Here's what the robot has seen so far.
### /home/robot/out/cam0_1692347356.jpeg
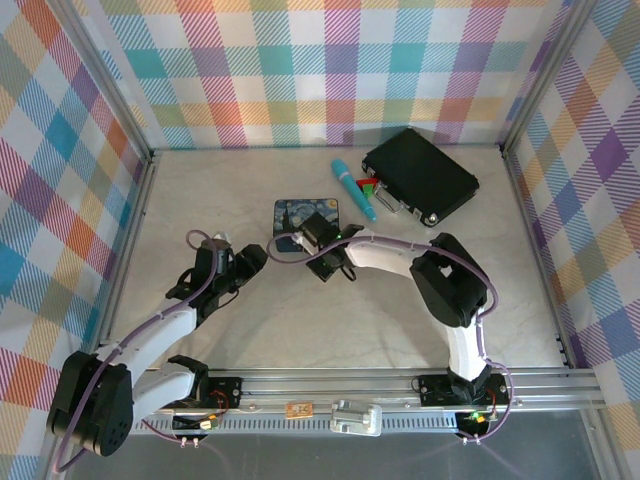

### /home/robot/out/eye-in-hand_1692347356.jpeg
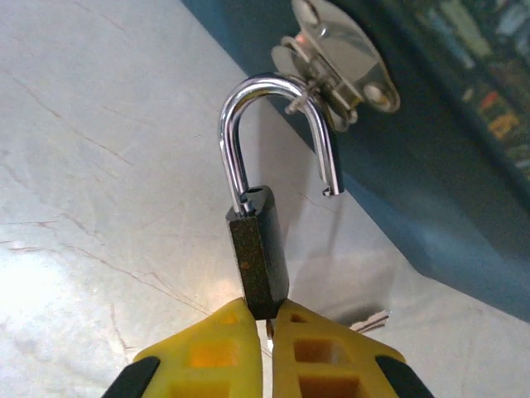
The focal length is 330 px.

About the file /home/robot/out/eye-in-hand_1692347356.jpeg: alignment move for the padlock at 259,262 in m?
Left 0.002 m; up 0.024 m
